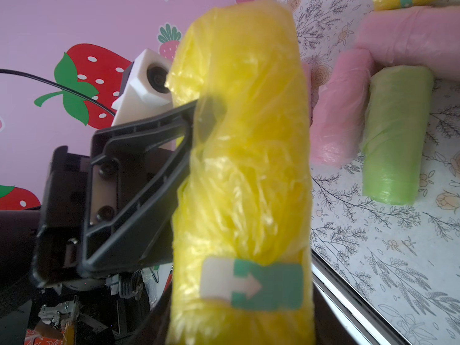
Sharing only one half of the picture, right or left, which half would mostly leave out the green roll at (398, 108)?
left
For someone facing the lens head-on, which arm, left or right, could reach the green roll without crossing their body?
left
